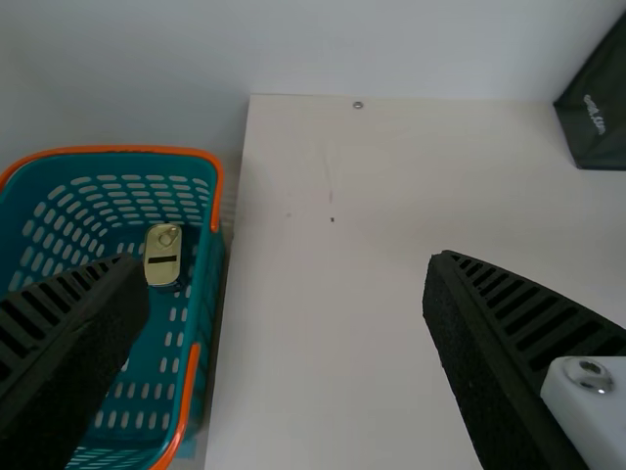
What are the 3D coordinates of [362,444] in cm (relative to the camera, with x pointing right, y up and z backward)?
(5.0, -21.8, -38.5)

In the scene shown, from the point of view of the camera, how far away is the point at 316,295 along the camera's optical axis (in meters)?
0.457

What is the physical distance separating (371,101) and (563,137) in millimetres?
297

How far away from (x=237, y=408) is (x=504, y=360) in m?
0.381

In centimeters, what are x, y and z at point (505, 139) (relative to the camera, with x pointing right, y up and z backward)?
(28.9, 13.4, -57.1)

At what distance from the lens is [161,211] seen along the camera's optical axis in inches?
23.80

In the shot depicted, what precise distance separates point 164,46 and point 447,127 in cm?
42.6

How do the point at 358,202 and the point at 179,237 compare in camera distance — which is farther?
the point at 179,237

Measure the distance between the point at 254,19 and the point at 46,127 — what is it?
40.2cm

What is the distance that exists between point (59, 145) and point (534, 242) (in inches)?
30.50

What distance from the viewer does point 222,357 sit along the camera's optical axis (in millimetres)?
423

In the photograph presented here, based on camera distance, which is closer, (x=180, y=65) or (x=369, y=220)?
(x=369, y=220)

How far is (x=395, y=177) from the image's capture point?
536mm

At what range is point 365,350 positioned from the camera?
0.428 meters

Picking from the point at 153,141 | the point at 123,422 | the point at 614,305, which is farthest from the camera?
the point at 153,141

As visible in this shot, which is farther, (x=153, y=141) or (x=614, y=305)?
(x=153, y=141)

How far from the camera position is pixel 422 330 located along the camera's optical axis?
0.438 meters

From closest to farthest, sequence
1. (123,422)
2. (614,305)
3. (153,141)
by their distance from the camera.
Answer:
(614,305) < (123,422) < (153,141)

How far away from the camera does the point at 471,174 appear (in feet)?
1.773

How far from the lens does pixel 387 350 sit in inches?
16.84

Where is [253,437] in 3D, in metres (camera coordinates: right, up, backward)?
(-0.061, -0.213, -0.387)

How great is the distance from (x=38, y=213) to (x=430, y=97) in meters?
0.590

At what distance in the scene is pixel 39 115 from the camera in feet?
1.979
